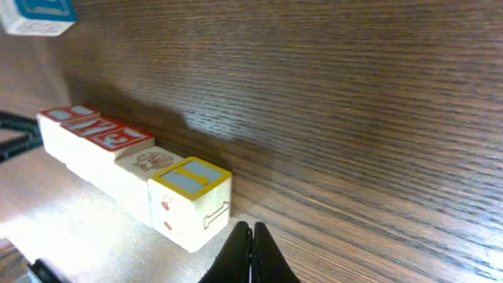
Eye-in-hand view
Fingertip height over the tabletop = 2.9 cm
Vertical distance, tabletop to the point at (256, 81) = 0.0 cm
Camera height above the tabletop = 9.2 cm
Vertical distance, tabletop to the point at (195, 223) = 2.8 cm
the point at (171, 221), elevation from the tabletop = 3.0 cm
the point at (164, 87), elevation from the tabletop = 0.0 cm
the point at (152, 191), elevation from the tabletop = 3.0 cm
